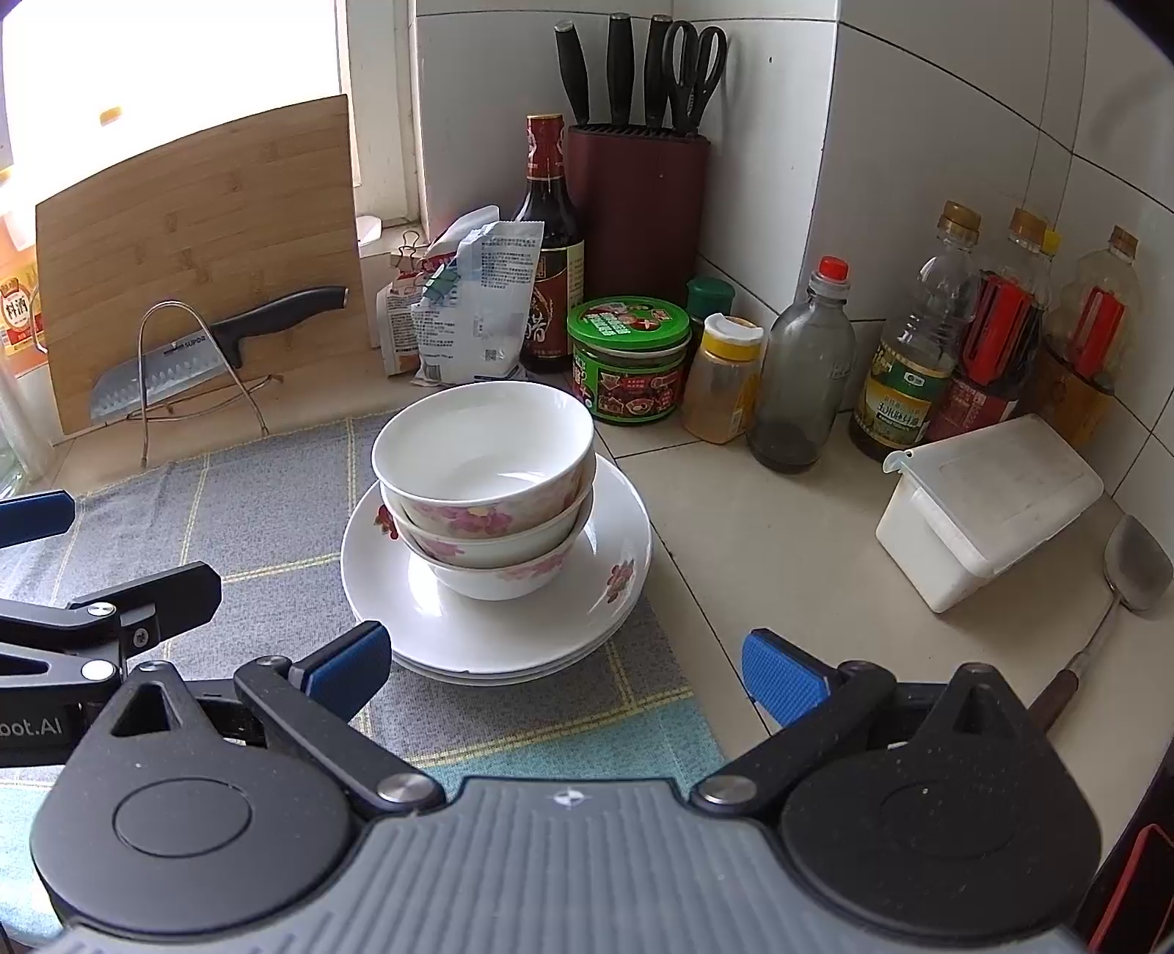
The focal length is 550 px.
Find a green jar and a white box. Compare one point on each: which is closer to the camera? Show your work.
Green jar: at (628, 360), depth ~ 41.2 cm
White box: at (984, 507), depth ~ 28.6 cm
Compare the depths: 28.6 < 41.2
Closer: white box
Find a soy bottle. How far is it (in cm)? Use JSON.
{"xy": [547, 243], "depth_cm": 41.9}
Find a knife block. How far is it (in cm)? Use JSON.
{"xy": [635, 199], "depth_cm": 42.0}
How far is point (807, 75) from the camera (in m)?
0.268
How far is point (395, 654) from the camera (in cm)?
25.9
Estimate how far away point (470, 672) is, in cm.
24.6
